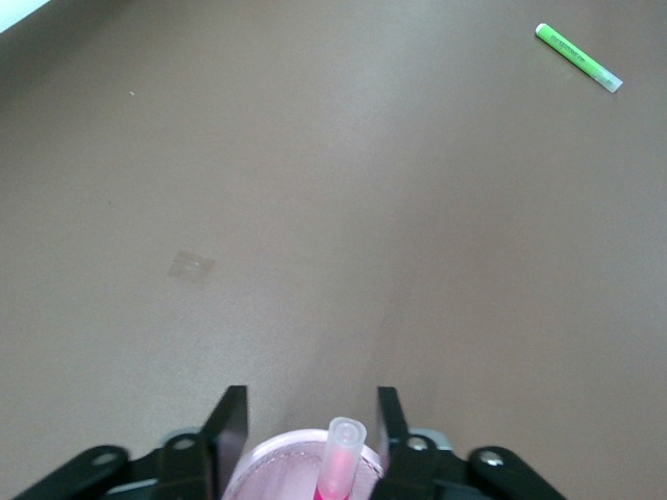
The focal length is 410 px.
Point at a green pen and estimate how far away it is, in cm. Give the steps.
Pixel: (545, 31)
Edges: (538, 27), (618, 88)
Apparent size = sqrt((618 - 538)**2 + (88 - 27)**2) = 101 px
Actual size ~ 12.9 cm
Depth = focal length * actual size / apparent size = 410 * 12.9 / 101 = 52.4 cm
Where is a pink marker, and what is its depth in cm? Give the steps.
Pixel: (346, 438)
Edges: (323, 457), (357, 464)
Apparent size = sqrt((357 - 323)**2 + (464 - 457)**2) = 35 px
Actual size ~ 1.3 cm
Depth = focal length * actual size / apparent size = 410 * 1.3 / 35 = 15.2 cm
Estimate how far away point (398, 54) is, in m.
0.475
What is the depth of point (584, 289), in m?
0.351
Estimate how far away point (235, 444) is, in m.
0.141
